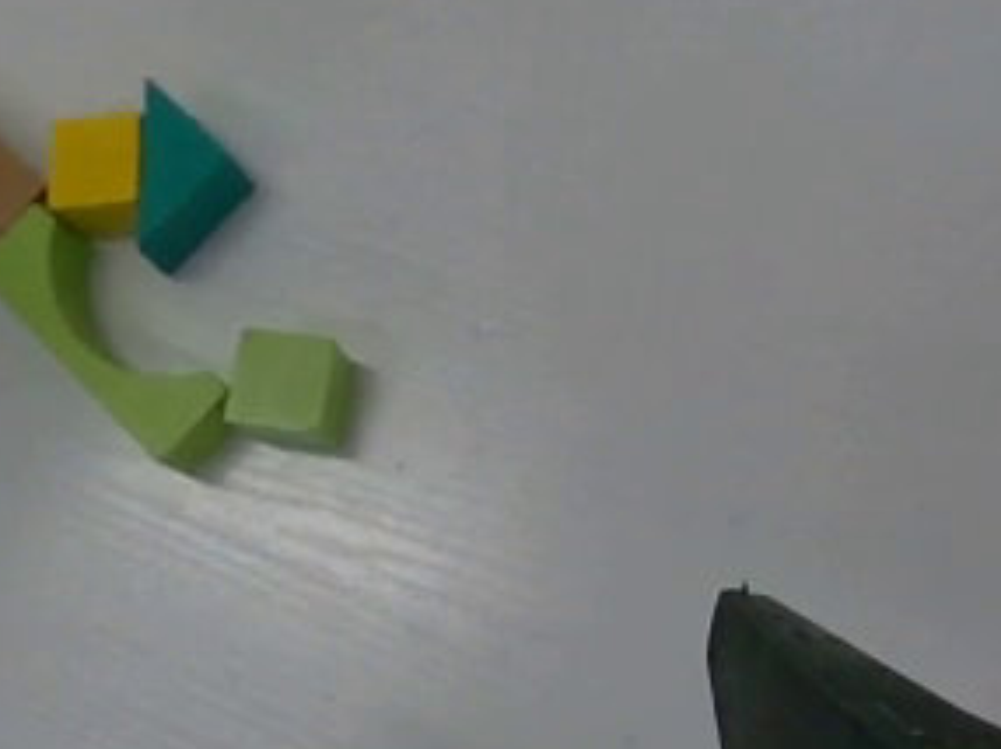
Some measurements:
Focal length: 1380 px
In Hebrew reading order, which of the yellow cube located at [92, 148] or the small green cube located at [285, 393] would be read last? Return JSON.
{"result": "the yellow cube"}
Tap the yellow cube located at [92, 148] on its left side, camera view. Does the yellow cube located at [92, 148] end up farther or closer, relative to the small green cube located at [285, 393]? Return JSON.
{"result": "closer"}
